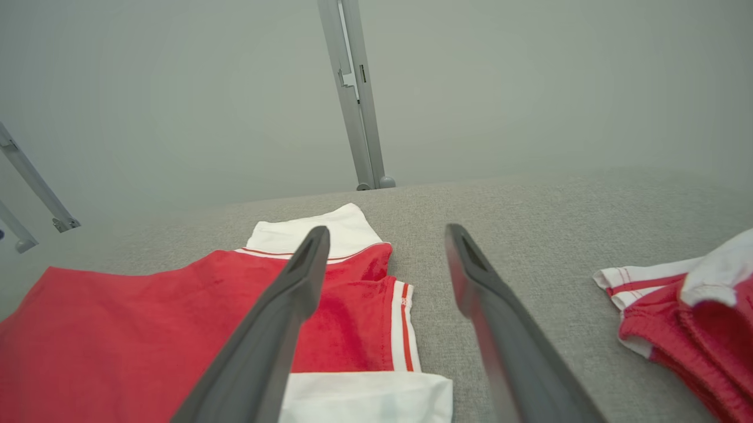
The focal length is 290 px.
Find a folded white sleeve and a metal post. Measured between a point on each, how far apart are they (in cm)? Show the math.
Folded white sleeve: pixel (365, 399), depth: about 15.5 cm
Metal post: pixel (353, 94), depth: about 63.8 cm
Offset across the image: about 35.9 cm
Depth offset = 63.8 - 15.5 = 48.3 cm
Total distance = sqrt(offset across the image^2 + depth offset^2) = sqrt(35.9^2 + 48.3^2) = 60.2 cm
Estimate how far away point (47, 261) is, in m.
0.40
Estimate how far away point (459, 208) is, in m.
0.33
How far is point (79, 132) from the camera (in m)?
0.75
